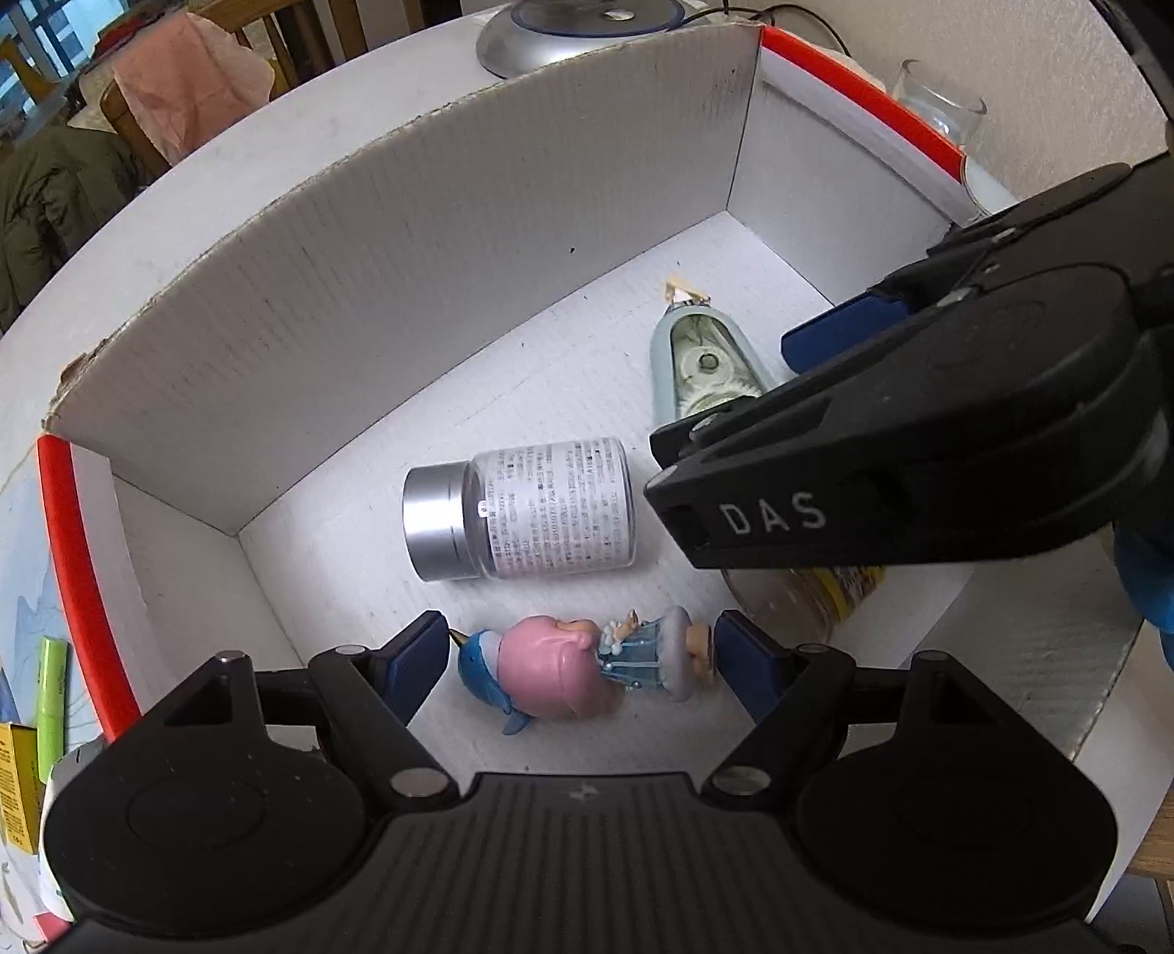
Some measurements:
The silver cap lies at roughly 15.7 cm from the camera.
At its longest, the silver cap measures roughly 3.5 cm.
